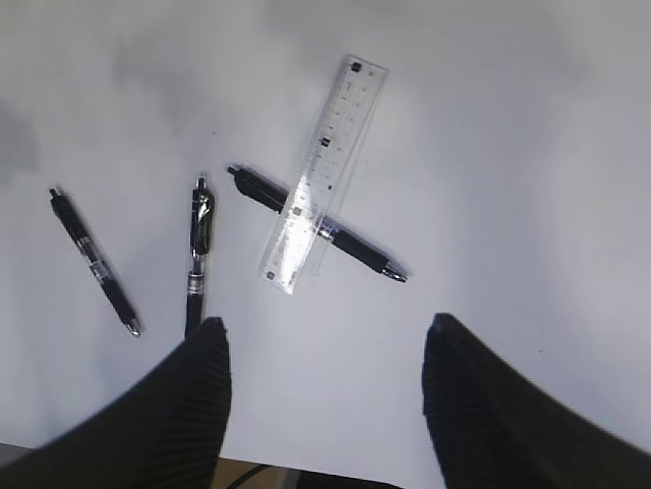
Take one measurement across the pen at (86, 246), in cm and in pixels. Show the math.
Actual size ~ 14.9 cm
Edge pixels: (51, 188), (139, 335)
Size in pixels = sqrt((139 - 51)**2 + (335 - 188)**2) = 171 px
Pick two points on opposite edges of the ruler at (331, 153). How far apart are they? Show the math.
Actual size ~ 16.8 cm
Edge pixels: (277, 286), (369, 62)
Size in pixels = sqrt((369 - 277)**2 + (286 - 62)**2) = 242 px
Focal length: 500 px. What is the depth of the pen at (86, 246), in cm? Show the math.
Distance from the camera = focal length * actual size / size in pixels = 500 * 14.9 / 171 = 43.6 cm
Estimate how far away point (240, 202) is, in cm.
36.6
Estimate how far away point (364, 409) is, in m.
0.361
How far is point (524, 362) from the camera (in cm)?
30.7
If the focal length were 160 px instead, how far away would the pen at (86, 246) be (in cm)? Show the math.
Distance from the camera = focal length * actual size / size in pixels = 160 * 14.9 / 171 = 13.9 cm
